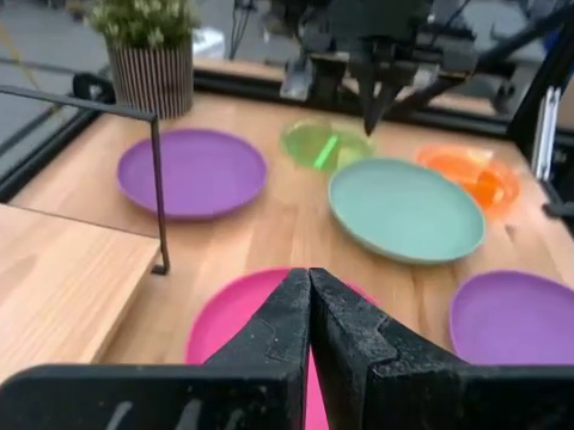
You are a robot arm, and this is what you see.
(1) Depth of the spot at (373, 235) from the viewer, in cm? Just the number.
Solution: 47.5
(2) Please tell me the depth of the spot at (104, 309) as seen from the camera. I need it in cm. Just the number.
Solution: 30.5
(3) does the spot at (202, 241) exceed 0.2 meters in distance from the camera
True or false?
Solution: true
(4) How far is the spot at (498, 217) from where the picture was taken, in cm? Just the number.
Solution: 54.1
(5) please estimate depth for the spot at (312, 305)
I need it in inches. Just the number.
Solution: 3.2
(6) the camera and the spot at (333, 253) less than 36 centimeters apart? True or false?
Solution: false
